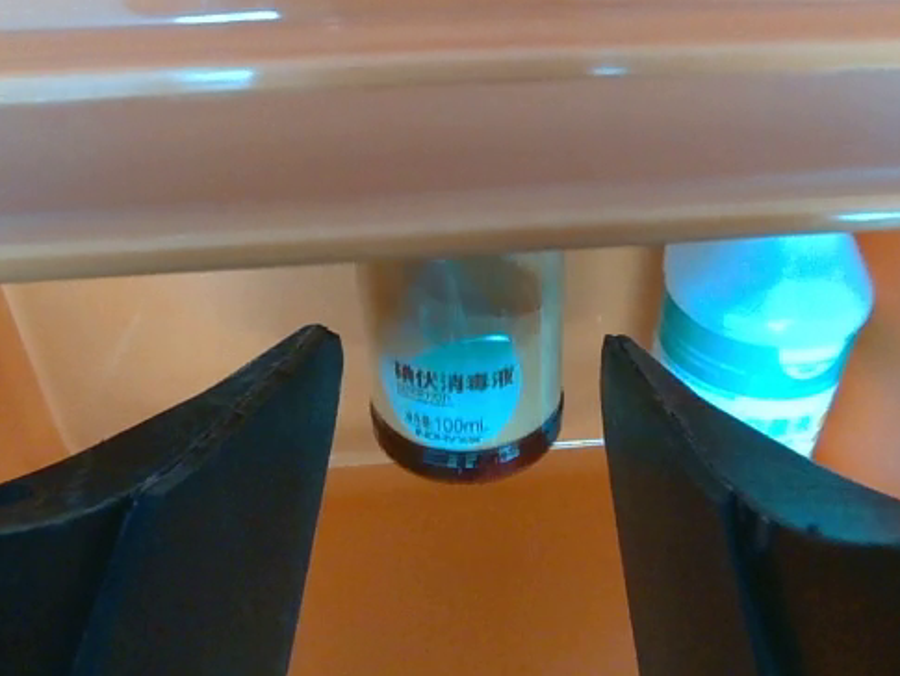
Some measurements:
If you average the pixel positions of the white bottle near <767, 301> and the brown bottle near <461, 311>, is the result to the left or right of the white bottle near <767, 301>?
Left

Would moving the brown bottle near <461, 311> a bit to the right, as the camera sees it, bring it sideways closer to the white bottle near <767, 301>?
Yes

